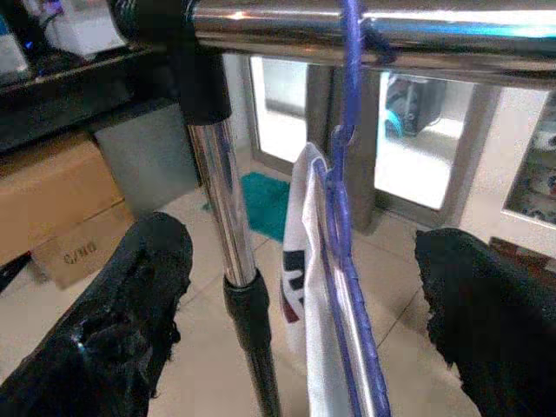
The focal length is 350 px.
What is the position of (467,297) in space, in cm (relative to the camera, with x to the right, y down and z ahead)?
(4.2, 2.1, 7.8)

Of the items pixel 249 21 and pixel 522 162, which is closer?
pixel 249 21

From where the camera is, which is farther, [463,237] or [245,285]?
[245,285]

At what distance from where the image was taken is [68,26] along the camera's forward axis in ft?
3.159

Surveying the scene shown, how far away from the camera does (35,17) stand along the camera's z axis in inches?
42.69

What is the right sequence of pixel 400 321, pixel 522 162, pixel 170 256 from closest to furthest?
pixel 170 256, pixel 522 162, pixel 400 321

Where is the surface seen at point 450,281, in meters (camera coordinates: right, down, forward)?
(0.042, 0.019, 0.085)

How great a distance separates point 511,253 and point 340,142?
786 millimetres

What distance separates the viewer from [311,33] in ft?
0.337

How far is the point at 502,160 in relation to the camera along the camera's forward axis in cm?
61.5

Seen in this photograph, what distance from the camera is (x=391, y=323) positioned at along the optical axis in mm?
996

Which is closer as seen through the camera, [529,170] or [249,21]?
[249,21]

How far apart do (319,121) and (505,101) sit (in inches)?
23.29

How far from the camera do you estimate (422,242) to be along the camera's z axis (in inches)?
4.03

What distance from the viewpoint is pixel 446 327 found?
8.7cm

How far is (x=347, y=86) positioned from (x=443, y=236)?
1.94 inches

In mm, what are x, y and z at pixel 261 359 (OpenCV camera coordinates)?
(-14, 130, 290)

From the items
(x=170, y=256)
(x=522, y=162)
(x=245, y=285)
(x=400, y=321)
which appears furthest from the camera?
(x=400, y=321)

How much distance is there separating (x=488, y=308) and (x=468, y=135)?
3.587 feet

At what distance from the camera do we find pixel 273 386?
326mm

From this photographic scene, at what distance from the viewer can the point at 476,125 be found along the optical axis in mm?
980

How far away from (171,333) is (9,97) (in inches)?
44.79

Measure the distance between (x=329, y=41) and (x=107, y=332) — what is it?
0.300ft
